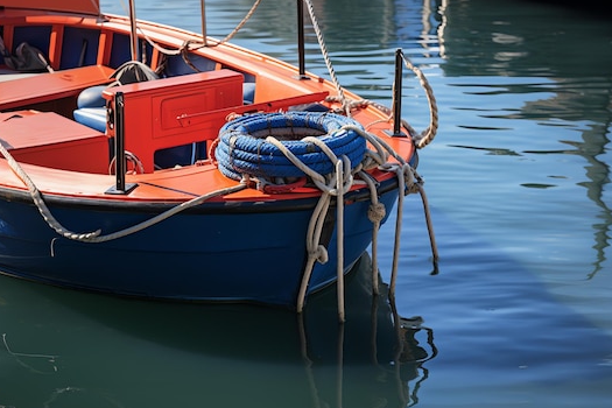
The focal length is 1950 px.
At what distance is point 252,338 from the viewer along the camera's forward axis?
9.72 metres

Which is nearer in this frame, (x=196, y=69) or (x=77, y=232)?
(x=77, y=232)

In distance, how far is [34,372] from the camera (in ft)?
30.5

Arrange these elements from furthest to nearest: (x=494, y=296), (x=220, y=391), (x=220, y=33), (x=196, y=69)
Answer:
(x=220, y=33) > (x=196, y=69) > (x=494, y=296) > (x=220, y=391)

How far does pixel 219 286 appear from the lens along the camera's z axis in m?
9.81

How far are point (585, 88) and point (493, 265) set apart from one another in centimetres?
817

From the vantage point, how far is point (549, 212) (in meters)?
12.9

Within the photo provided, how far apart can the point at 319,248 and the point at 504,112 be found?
8.34 metres

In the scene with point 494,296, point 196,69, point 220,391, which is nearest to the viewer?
point 220,391

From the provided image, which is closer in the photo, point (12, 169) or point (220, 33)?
point (12, 169)

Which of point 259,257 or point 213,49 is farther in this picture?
point 213,49

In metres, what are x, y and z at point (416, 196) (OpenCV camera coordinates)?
(0.77, -0.05, 13.52)

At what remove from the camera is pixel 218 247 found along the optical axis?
9.34 meters

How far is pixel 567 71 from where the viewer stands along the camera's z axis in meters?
20.4

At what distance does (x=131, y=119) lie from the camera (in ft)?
35.7

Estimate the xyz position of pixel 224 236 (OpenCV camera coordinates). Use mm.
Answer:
(-388, 152, 9259)

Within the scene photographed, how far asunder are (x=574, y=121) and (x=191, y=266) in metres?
7.93

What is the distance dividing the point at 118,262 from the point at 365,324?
133 cm

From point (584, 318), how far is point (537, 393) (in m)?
1.47

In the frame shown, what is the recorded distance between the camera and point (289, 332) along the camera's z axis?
9811 mm

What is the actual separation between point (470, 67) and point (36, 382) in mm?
12574

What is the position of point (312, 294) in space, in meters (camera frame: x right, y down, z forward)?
(0.04, 0.48, 10.46)

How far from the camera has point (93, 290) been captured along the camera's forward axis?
33.8 ft
